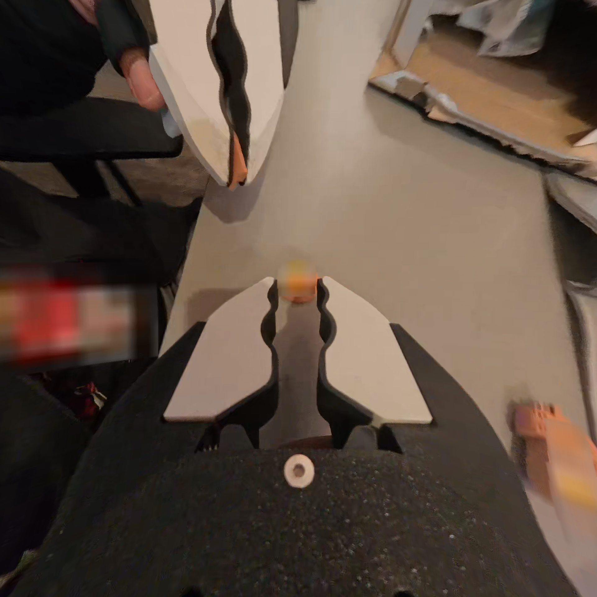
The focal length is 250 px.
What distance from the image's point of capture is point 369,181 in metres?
0.222

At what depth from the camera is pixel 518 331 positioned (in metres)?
0.197

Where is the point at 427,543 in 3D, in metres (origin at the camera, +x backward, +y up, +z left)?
(-0.041, -0.040, -0.021)

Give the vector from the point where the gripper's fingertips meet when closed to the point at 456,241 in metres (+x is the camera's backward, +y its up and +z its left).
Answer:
(-0.071, 0.040, -0.136)

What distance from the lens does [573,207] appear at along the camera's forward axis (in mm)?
220

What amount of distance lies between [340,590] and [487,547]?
0.025 m

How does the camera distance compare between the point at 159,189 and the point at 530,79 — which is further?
the point at 159,189

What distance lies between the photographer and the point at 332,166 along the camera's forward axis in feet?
0.727

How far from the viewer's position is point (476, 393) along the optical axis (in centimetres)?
17.7

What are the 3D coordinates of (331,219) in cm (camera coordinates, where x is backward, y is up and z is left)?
(-20.5, 6.5, -2.7)

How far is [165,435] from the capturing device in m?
0.059

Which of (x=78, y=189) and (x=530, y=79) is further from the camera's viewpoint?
(x=78, y=189)

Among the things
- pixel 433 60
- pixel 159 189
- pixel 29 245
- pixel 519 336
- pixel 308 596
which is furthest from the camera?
pixel 159 189

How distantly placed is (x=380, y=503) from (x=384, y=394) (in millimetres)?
28

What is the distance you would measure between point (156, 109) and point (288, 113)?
0.472 feet

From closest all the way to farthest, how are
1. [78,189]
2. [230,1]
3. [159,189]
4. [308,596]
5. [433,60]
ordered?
[308,596]
[230,1]
[433,60]
[78,189]
[159,189]

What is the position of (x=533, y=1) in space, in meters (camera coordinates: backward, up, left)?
(-0.293, 0.348, -0.275)

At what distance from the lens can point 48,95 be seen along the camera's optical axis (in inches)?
8.96

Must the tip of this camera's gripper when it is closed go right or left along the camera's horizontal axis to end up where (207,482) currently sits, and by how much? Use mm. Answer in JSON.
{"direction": "left", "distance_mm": 17}

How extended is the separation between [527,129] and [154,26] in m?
0.355

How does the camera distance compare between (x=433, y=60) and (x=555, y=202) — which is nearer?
(x=555, y=202)

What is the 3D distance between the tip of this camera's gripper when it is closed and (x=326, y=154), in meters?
0.146

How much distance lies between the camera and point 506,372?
18.5 centimetres

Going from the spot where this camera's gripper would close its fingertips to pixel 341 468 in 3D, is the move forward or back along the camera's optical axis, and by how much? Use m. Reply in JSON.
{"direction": "back", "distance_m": 0.094}

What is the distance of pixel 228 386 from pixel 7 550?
0.320m

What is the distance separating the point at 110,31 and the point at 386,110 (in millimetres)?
233

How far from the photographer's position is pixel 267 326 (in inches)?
3.86
